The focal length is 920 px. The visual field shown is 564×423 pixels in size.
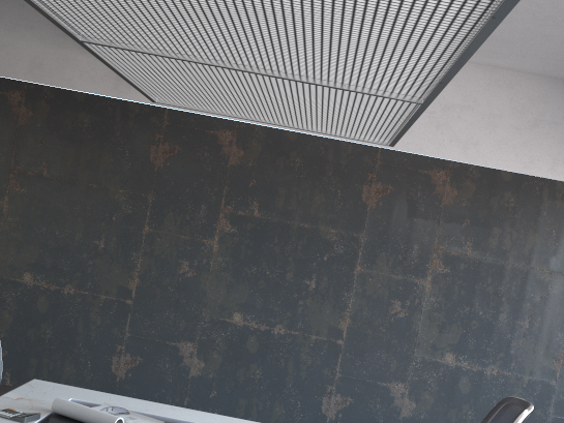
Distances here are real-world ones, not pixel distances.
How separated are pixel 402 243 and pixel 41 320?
3088mm

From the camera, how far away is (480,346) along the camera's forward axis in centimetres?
755

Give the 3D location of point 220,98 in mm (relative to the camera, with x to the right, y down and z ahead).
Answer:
(-304, -560, 4624)

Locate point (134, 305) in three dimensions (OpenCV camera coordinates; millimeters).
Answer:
(-1241, 791, 7672)

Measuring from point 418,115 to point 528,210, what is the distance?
13.4 feet

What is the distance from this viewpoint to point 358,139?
16.8 feet

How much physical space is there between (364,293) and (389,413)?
3.36 feet

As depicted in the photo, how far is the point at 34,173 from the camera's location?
773cm

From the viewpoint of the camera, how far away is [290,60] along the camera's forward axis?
3.22m

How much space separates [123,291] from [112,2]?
5.09 metres

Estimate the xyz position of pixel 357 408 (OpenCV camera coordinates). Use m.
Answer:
(0.63, 1.64, 7.58)

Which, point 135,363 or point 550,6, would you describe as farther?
point 135,363

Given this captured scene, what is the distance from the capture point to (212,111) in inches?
203

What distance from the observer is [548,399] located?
752 centimetres

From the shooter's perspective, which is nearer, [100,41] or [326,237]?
[100,41]

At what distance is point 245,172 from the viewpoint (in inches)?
302

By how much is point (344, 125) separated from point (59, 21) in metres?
1.89

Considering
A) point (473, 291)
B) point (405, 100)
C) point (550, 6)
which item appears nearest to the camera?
point (405, 100)

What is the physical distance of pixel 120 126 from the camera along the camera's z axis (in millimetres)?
7711

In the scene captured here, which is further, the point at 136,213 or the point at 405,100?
the point at 136,213

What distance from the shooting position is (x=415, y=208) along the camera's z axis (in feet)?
24.9

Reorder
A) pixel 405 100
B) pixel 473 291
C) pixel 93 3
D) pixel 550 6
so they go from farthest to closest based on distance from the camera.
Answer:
pixel 473 291
pixel 550 6
pixel 405 100
pixel 93 3

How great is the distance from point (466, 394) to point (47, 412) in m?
4.42
